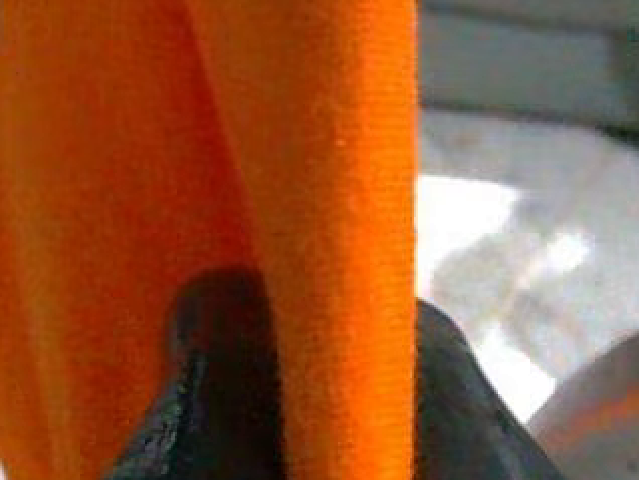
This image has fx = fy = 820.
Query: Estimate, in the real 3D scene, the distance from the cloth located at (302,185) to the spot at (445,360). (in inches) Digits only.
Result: 1.0
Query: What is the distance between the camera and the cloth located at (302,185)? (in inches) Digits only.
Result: 2.3
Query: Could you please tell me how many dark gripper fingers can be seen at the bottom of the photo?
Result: There are two dark gripper fingers visible.
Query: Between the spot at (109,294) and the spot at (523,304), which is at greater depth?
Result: spot at (523,304)
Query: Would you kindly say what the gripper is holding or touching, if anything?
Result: A piece of orange fabric
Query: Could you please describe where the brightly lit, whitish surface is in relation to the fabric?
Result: The brightly lit, whitish surface is to the right of the fabric, in the background.
